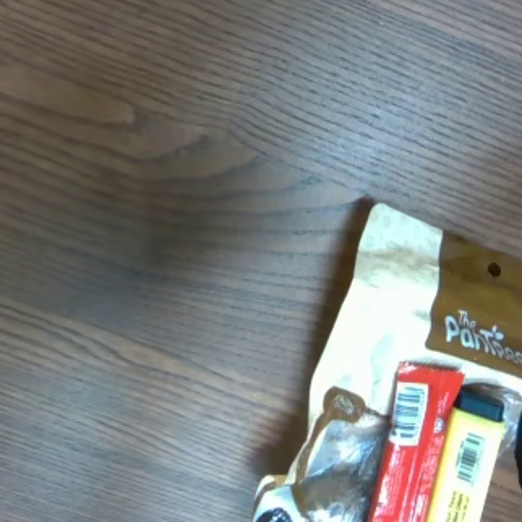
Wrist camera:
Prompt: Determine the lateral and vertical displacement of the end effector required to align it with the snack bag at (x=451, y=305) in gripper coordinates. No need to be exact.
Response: right: 0.11 m and down: 0.08 m

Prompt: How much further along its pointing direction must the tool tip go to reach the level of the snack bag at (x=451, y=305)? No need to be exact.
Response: 0.15 m

